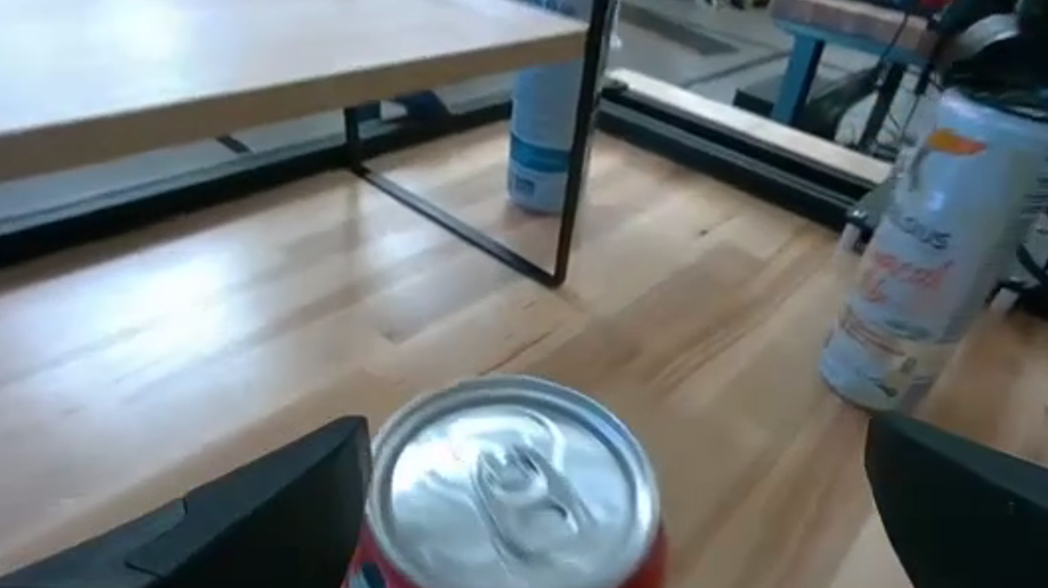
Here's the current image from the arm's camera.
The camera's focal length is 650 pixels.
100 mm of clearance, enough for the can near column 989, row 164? Yes.
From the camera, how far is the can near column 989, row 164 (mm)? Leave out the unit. 251
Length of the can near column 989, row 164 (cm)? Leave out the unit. 15.7
